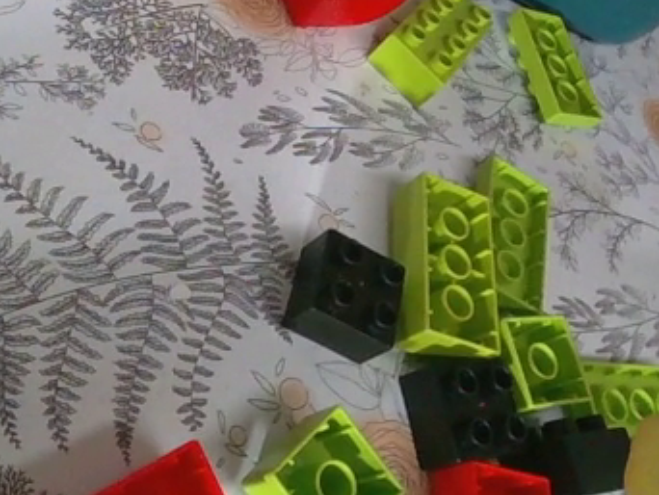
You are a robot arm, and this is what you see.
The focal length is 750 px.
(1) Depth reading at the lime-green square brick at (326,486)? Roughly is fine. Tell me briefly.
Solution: Looks like 22 centimeters.
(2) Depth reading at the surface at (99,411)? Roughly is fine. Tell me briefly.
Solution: Looks like 21 centimeters.
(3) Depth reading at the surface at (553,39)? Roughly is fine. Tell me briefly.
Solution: Looks like 40 centimeters.
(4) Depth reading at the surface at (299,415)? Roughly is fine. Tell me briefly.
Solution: Looks like 24 centimeters.
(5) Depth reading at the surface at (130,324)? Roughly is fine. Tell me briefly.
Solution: Looks like 22 centimeters.
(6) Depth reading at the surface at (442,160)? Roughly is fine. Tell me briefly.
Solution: Looks like 33 centimeters.
